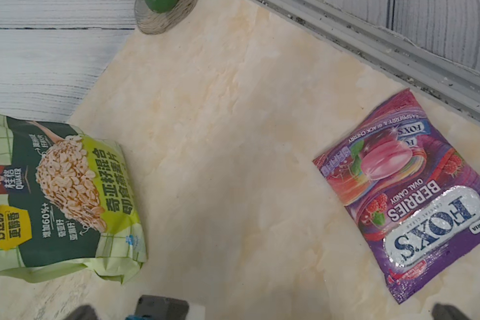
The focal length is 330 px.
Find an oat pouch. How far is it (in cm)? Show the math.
Pixel: (43, 188)
Opposite edges: (48, 278), (51, 122)
Size in pixels = √((51 − 48)² + (278 − 122)²) = 156 px
True size ≈ 19.3 cm
Distance = focal length × true size / size in pixels = 330 × 19.3 / 156 = 40.8 cm
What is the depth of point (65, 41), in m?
0.592
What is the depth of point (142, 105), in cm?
53.6
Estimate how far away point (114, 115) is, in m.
0.558
